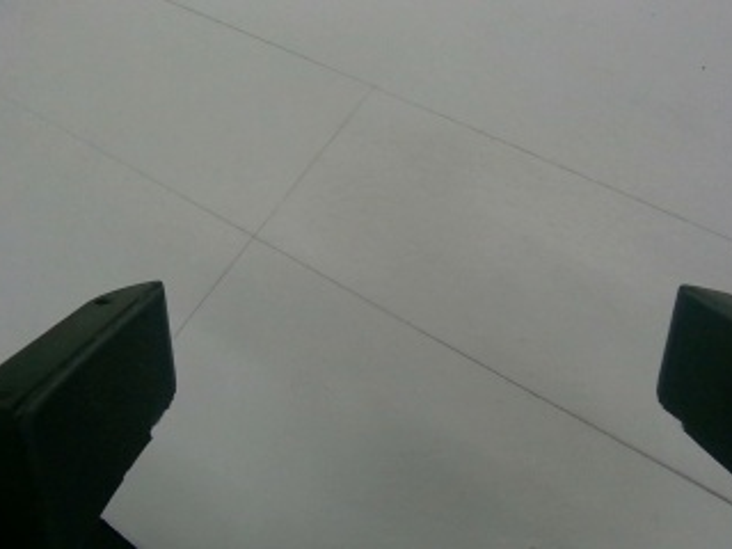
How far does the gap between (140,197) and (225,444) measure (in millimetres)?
113

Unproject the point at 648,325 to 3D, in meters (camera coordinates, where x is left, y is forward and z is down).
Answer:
(-0.102, 0.178, 0.019)

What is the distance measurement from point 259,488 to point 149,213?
121 mm

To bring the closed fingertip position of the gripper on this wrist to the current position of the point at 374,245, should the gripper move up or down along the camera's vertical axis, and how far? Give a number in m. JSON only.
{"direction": "up", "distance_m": 0.020}

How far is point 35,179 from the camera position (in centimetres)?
22.1

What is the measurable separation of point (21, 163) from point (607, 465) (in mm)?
270

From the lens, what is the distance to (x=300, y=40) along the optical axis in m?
0.248

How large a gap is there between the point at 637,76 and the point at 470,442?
0.182 metres

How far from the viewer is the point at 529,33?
0.241 meters

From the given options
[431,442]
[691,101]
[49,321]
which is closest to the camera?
[431,442]

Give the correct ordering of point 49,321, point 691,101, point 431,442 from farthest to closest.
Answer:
1. point 691,101
2. point 49,321
3. point 431,442

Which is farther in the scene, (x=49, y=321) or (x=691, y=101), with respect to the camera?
(x=691, y=101)

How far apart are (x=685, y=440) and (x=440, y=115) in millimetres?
157

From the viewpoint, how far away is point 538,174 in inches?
8.14

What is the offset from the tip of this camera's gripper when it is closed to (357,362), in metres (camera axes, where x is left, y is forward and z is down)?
(0.012, 0.067, 0.023)

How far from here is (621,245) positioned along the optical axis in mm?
192

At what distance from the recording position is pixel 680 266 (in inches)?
7.36

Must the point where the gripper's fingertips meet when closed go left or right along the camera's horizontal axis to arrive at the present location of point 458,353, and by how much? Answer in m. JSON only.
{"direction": "right", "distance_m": 0.024}

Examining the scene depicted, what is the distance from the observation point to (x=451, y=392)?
173 mm

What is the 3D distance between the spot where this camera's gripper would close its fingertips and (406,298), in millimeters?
76

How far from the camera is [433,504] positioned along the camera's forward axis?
6.26 inches

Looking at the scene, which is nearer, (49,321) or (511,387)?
(511,387)

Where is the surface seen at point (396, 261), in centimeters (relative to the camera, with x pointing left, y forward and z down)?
(-1.2, 19.4, -0.5)

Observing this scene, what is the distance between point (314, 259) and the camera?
0.646ft

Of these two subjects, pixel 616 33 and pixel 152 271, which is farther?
pixel 616 33

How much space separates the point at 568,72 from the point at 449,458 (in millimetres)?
181

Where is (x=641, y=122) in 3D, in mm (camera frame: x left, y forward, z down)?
(-120, 215, -66)
